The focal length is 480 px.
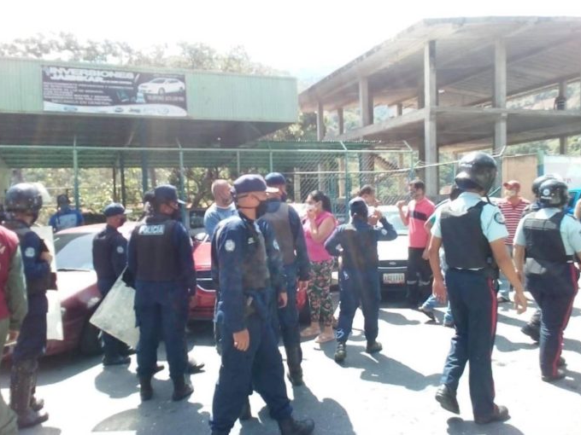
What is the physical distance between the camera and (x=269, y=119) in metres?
12.4

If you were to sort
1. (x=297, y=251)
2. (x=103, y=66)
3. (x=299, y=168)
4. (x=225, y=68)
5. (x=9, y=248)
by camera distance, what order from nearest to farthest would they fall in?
1. (x=9, y=248)
2. (x=297, y=251)
3. (x=103, y=66)
4. (x=299, y=168)
5. (x=225, y=68)

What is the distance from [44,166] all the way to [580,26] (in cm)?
1966

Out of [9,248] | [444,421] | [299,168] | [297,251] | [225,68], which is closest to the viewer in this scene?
[9,248]

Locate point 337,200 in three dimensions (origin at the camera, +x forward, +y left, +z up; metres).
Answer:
(12.18, -1.18, 0.44)

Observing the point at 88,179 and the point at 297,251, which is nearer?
the point at 297,251

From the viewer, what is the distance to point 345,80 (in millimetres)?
21911

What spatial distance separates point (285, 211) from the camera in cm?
444

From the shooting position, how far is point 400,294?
7.70 metres

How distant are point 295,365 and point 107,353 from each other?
6.70ft

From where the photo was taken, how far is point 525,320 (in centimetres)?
596

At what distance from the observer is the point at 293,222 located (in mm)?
4387

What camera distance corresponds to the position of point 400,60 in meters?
19.3

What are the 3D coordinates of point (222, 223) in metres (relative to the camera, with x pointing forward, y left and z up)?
(3.14, 0.45, -0.04)

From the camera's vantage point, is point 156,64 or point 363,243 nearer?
point 363,243

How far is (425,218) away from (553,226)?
2.43m

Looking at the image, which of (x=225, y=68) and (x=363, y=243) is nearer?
(x=363, y=243)

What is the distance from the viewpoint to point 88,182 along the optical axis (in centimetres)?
3529

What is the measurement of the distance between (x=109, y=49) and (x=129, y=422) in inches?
1375

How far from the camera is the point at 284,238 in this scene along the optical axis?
4.38m

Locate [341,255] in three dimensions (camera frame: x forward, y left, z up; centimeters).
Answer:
(492, -52, -39)

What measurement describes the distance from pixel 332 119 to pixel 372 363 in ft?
195

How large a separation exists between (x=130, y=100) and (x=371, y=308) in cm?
859
